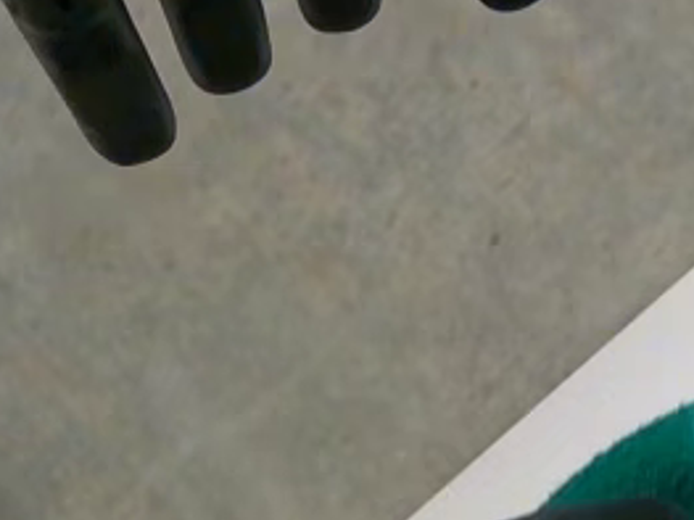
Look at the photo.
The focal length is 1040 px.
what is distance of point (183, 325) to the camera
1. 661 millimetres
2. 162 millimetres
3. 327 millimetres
1
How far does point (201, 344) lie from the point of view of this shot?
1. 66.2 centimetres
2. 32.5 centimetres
1
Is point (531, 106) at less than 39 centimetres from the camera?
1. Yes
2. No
2
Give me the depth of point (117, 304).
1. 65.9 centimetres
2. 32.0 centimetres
1
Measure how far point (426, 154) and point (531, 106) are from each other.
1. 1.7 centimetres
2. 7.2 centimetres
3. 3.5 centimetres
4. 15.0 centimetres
2
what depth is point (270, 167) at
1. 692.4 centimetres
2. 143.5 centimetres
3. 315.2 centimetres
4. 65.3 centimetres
4
